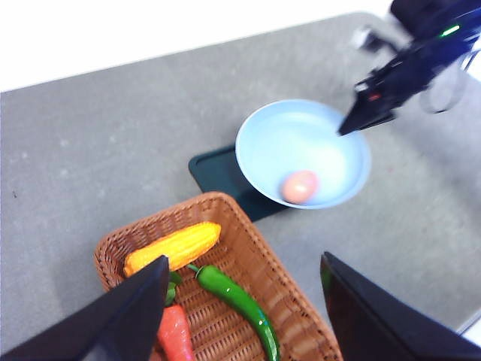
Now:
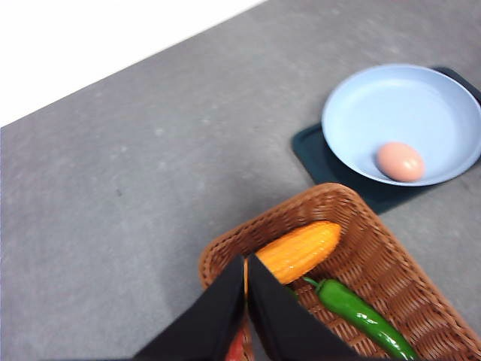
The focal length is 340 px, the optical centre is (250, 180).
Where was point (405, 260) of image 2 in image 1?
[264, 247]
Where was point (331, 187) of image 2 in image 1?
[215, 195]
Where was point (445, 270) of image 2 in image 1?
[295, 263]
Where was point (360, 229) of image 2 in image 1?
[235, 227]
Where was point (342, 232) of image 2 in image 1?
[222, 231]
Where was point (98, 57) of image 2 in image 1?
[10, 70]
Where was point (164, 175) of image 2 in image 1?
[65, 182]
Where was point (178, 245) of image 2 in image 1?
[73, 243]
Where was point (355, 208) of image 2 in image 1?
[233, 211]
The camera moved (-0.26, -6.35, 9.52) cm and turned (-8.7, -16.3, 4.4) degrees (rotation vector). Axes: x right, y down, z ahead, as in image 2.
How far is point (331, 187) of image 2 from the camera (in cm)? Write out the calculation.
Match in image 1: (215, 195)
Lens distortion: small
With the camera's turn undone = (215, 195) rotated by (8.7, 16.3, -4.4) degrees = (312, 142)
Disparity in y = 142 − 187 = -45 px
Pixels from centre = 142 − 180 = -38 px
Depth = (focal length × move down − pixels from centre × move ahead) ÷ disparity = (340 × (-6.35) − (-38) × 9.52) ÷ (-45) = (-2159 − (-361.76)) ÷ (-45) = -1797.24 ÷ (-45) = 39.9 cm
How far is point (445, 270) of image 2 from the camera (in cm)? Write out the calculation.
Match in image 1: (295, 263)
Lens distortion: small
With the camera's turn undone = (295, 263) rotated by (8.7, 16.3, -4.4) degrees = (403, 206)
Disparity in y = 206 − 270 = -64 px
Pixels from centre = 206 − 180 = 26 px
Depth = (focal length × move down − pixels from centre × move ahead) ÷ disparity = (340 × (-6.35) − 26 × 9.52) ÷ (-64) = (-2159 − 247.52) ÷ (-64) = -2406.52 ÷ (-64) = 37.6 cm
